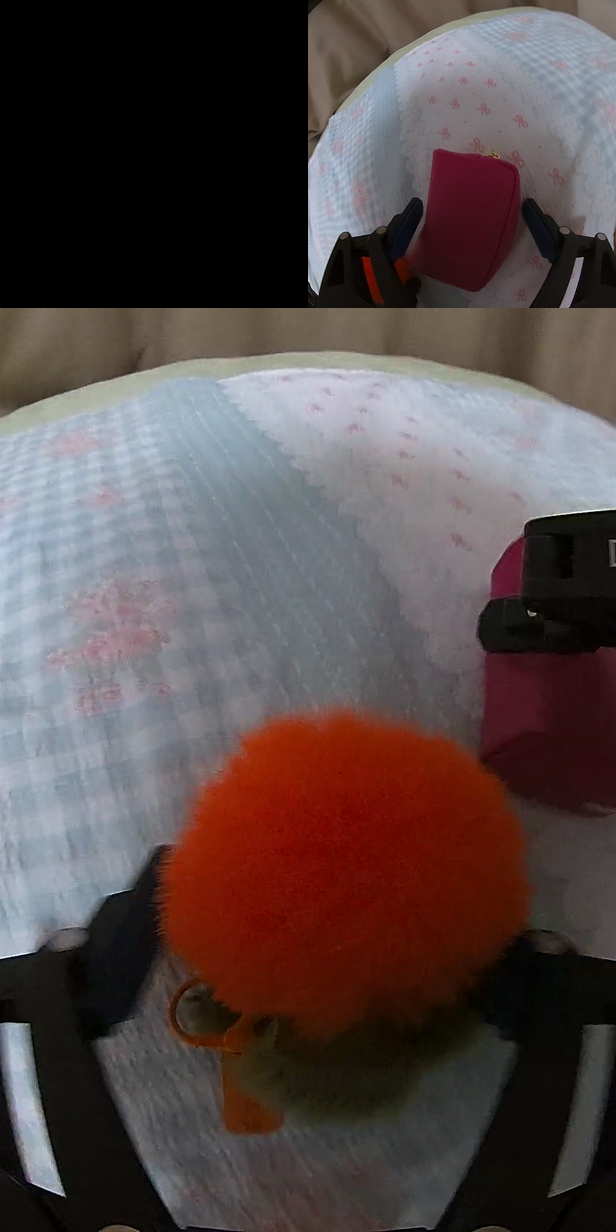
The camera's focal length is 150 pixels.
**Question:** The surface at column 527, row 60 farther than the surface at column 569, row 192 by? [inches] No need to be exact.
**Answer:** Approximately 2 inches

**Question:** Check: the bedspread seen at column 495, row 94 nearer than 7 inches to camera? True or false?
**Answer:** True

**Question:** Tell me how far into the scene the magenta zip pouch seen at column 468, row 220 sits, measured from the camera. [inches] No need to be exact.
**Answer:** Approximately 3 inches

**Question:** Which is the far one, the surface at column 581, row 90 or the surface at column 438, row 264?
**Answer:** The surface at column 581, row 90

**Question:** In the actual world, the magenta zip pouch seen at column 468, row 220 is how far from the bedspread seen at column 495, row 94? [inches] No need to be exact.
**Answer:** Approximately 5 inches

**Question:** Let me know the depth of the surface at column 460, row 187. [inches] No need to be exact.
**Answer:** Approximately 4 inches

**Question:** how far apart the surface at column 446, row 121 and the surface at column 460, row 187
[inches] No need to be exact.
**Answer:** Approximately 4 inches

